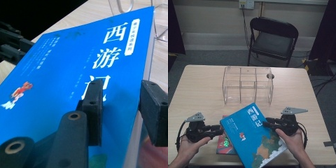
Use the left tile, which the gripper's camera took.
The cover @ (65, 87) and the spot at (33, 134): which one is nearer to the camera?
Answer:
The spot at (33, 134) is closer.
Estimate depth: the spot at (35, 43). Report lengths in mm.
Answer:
Roughly 243 mm from the viewpoint.
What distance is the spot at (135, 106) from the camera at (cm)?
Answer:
8.4 cm from the camera.
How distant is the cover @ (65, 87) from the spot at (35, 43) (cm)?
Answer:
Estimated: 14.1 cm.
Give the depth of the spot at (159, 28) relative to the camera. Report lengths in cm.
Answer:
About 28.6 cm from the camera.
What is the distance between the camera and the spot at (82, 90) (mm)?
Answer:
The camera is 116 mm from the spot at (82, 90).
